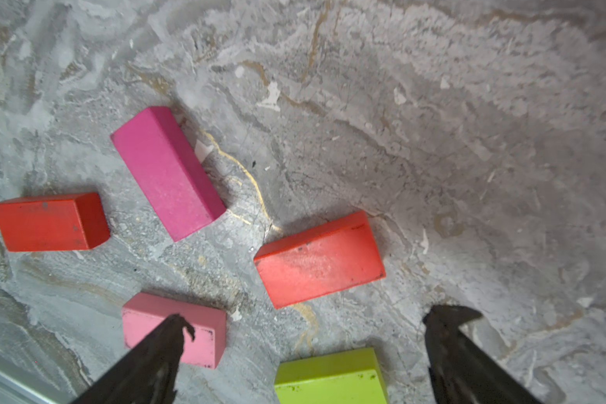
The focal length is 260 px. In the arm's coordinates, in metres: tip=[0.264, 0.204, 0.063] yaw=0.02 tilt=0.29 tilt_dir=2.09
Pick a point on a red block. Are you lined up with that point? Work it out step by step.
Red block: at (322, 261)
Spot straight below the gripper: (318, 276)
Gap right in the image ~ 0.002 m
Gap up in the image ~ 0.008 m
Image right, in the arm's axes = (cos(yaw), sin(yaw)) = (cos(0.02), sin(0.02)) = (1.000, 0.020)
Image up, in the arm's axes = (-sin(yaw), cos(yaw)) = (-0.020, 1.000)
Move = gap right * image right + gap up * image up = 0.002 * (1.000, 0.020) + 0.008 * (-0.020, 1.000) = (0.002, 0.008) m
New position = tip + move = (0.264, 0.204) + (0.002, 0.008) = (0.266, 0.212) m
Length of the move = sqrt(0.002**2 + 0.008**2) = 0.008 m
Lined up (within 0.02 m)? 0.008 < 0.02, so yes
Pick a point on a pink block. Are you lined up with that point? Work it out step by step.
Pink block: at (154, 148)
Spot straight below the gripper: (318, 276)
Gap right in the image ~ -0.079 m
Gap up in the image ~ 0.058 m
Image right, in the arm's axes = (cos(yaw), sin(yaw)) = (cos(0.02), sin(0.02)) = (1.000, 0.020)
Image up, in the arm's axes = (-sin(yaw), cos(yaw)) = (-0.020, 1.000)
Move = gap right * image right + gap up * image up = -0.079 * (1.000, 0.020) + 0.058 * (-0.020, 1.000) = (-0.080, 0.056) m
New position = tip + move = (0.264, 0.204) + (-0.080, 0.056) = (0.184, 0.260) m
Length of the move = sqrt((-0.080)**2 + 0.056**2) = 0.098 m
Lined up (within 0.02 m)? 0.098 >= 0.02, so no
